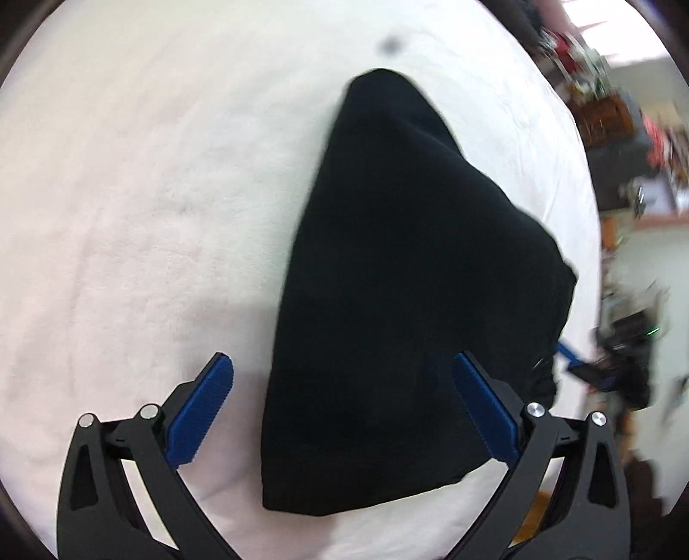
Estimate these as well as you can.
From where the picture was taken, the spot at 250,497 is about 0.101 meters away.
Looking at the spot at 529,191 and the spot at 250,379, the one further back is the spot at 529,191.
From the viewpoint of this photo, the spot at 284,206 is 0.123 meters away.
Along the camera's viewing axis, the spot at 285,58 is 0.120 meters out.
